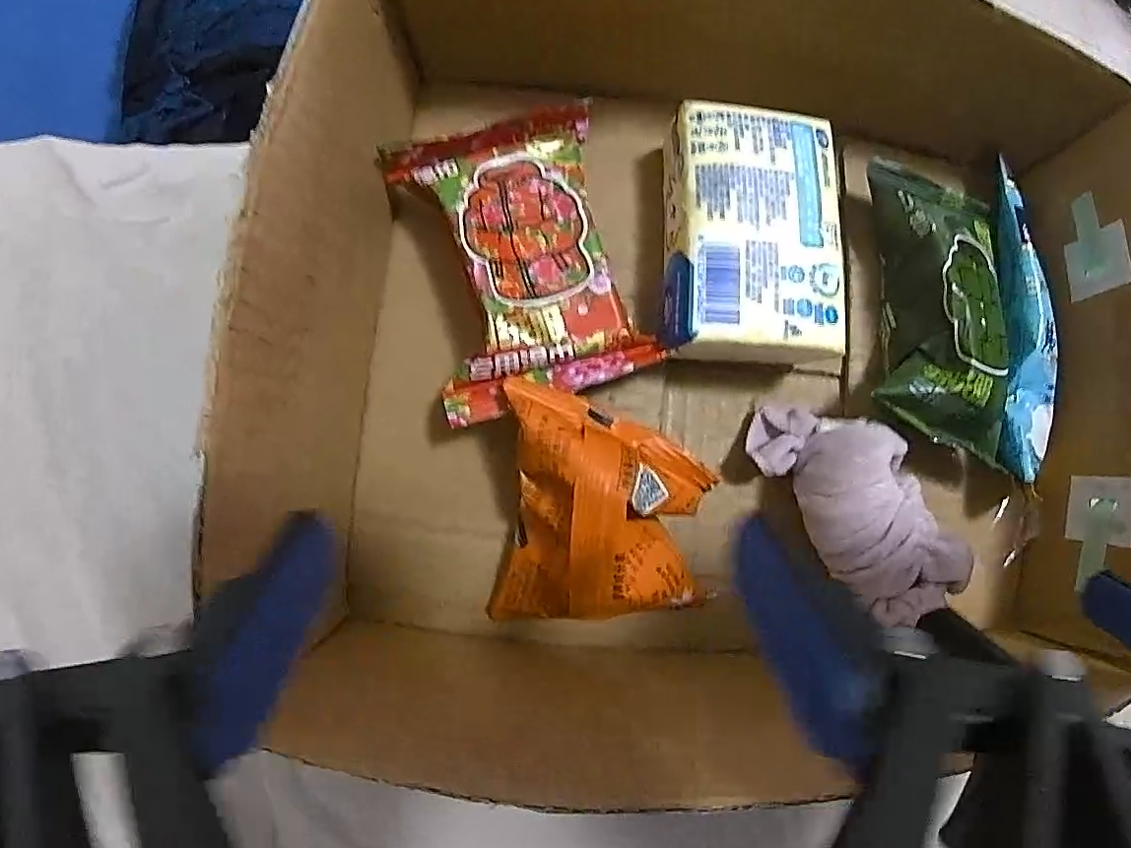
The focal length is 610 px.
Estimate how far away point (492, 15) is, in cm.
21.2
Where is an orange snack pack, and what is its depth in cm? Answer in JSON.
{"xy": [584, 510], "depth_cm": 18.2}
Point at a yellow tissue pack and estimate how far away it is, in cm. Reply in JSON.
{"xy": [757, 234], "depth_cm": 20.3}
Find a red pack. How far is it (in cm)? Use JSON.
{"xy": [525, 244], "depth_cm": 21.9}
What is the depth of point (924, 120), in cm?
22.7
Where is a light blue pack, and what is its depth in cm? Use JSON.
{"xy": [1023, 313], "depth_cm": 20.9}
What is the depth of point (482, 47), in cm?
23.3
